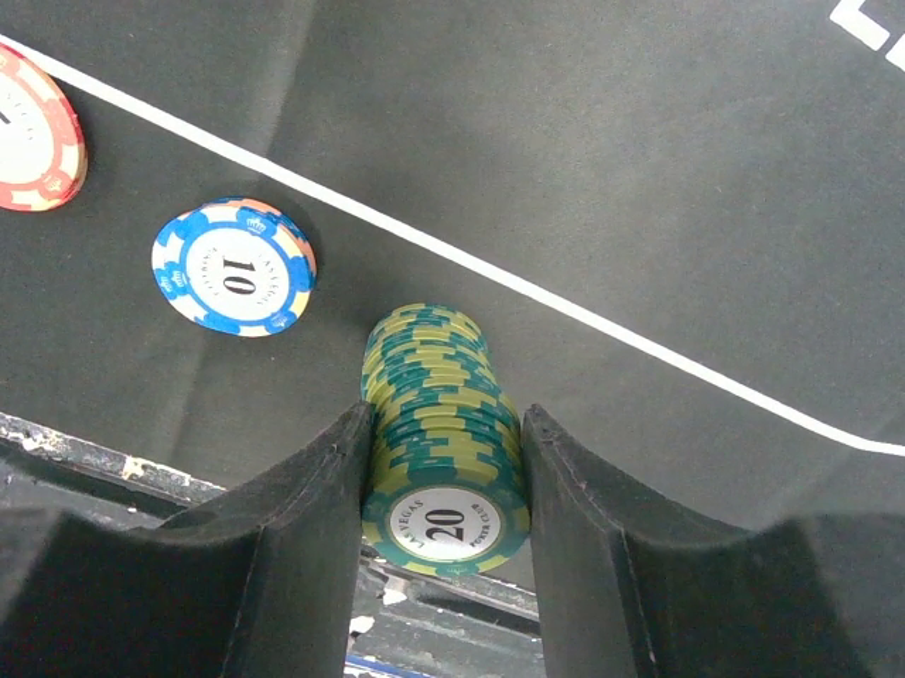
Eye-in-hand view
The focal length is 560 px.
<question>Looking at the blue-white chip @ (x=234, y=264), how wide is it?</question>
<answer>I'd say 1.9 inches.</answer>
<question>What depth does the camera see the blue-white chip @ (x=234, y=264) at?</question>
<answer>Around 6.0 inches.</answer>
